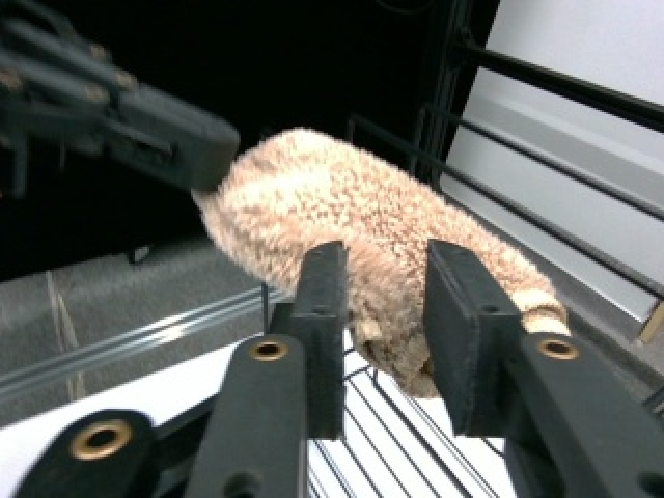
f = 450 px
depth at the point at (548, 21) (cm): 123
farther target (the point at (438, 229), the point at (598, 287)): point at (598, 287)
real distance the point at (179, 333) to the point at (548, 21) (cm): 137
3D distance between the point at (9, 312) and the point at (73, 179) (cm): 45
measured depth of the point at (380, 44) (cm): 133
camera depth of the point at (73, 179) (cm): 123
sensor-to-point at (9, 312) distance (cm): 132
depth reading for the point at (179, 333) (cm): 132
